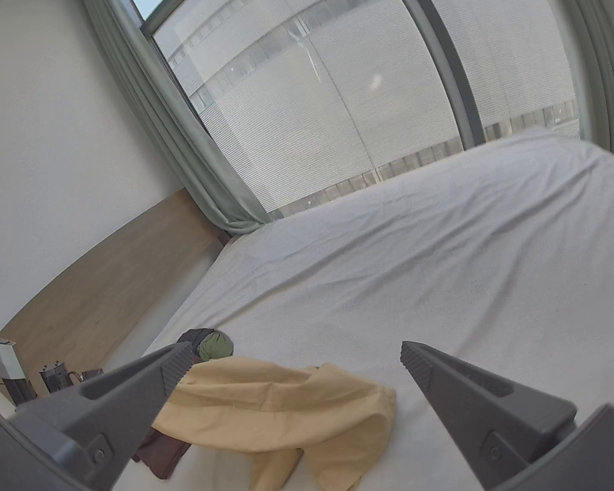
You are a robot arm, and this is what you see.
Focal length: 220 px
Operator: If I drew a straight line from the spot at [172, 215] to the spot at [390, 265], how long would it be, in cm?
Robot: 120.2 centimetres
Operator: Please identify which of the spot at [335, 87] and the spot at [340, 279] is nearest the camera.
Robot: the spot at [340, 279]
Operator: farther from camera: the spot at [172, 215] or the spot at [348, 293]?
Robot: the spot at [172, 215]
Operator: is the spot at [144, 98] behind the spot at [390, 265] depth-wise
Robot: yes
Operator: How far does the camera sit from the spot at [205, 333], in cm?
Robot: 65.3 centimetres
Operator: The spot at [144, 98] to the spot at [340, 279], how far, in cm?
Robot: 149.8 centimetres
